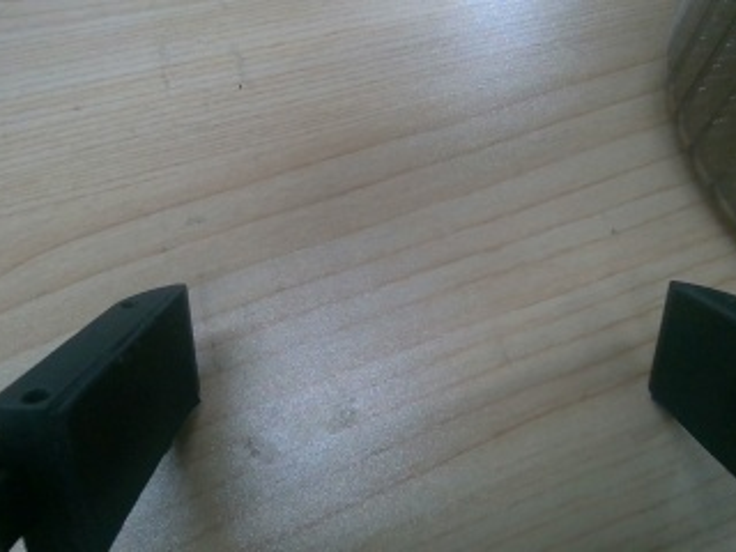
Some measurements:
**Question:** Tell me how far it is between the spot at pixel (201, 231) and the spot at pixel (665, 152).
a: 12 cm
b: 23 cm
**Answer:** a

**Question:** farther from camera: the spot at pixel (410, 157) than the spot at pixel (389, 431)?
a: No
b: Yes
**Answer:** b

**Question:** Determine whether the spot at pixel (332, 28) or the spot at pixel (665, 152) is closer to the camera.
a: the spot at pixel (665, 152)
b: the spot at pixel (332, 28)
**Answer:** a

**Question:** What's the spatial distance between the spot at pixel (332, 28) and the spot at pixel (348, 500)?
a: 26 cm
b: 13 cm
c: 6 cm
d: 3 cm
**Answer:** b

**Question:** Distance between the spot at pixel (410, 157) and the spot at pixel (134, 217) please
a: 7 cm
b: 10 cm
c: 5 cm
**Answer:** a

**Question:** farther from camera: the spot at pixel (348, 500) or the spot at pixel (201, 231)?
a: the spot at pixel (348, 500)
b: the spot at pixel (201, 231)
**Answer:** b

